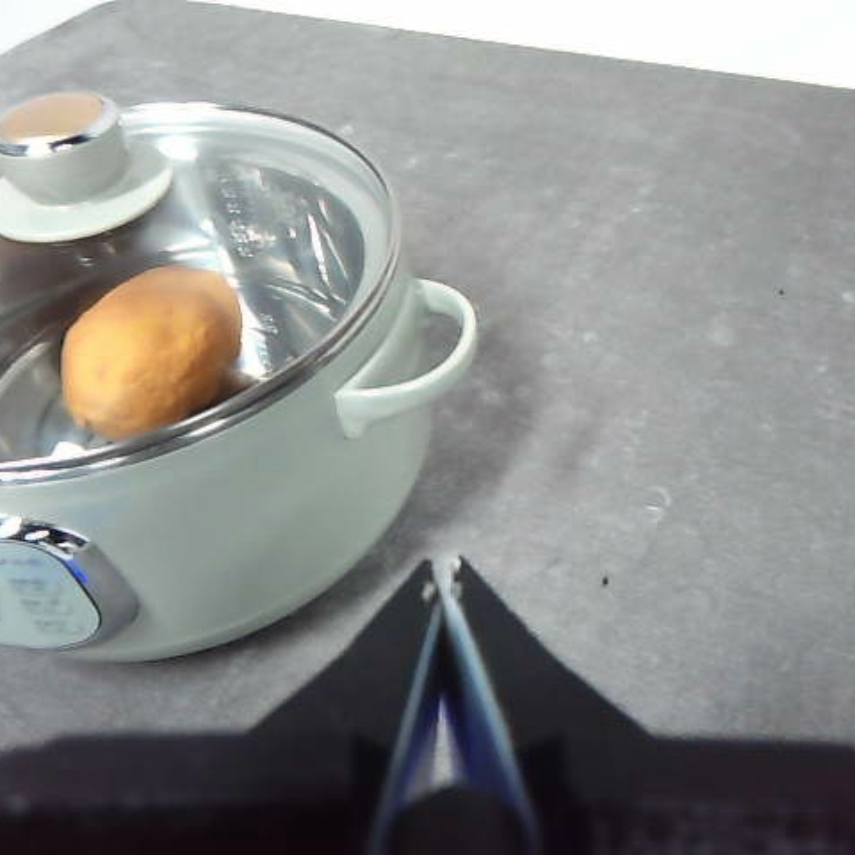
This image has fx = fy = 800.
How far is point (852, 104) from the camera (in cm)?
64.0
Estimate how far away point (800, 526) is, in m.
0.375
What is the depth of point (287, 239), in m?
0.399
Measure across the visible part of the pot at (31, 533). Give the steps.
Actual size ≈ 25.5 cm
Edge pixels: (162, 657), (171, 104)
Size in pixels = √((171 − 162)² + (657 − 104)²) = 553 px
